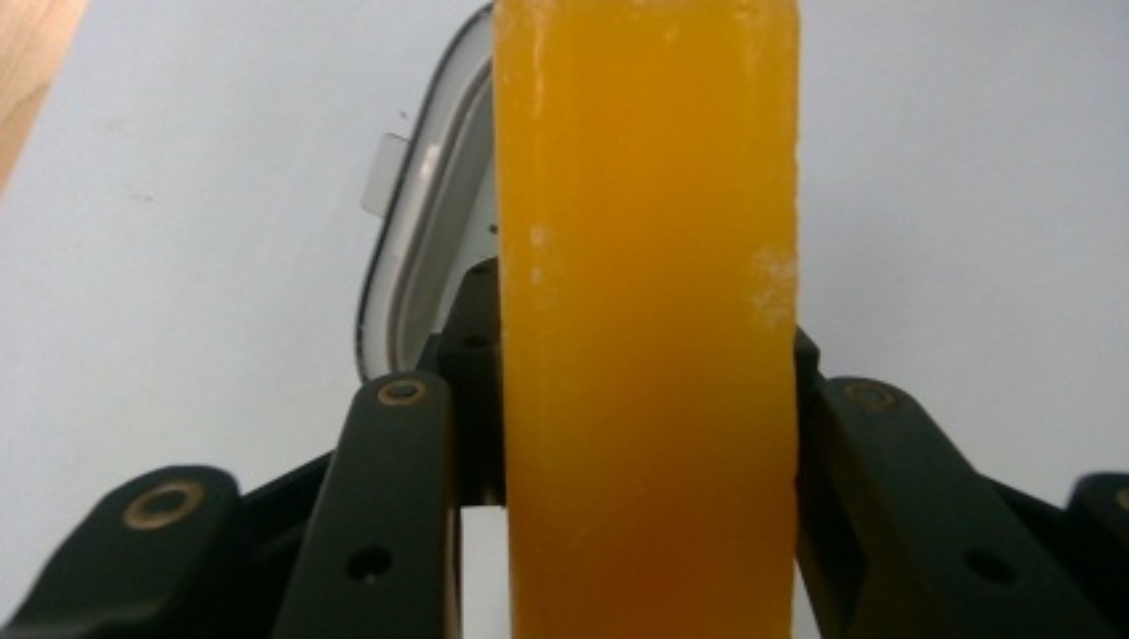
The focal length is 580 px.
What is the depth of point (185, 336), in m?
0.211
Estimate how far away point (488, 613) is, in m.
0.200
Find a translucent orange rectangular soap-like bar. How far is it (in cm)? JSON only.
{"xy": [645, 86], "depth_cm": 6.9}
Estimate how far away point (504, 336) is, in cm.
7.6
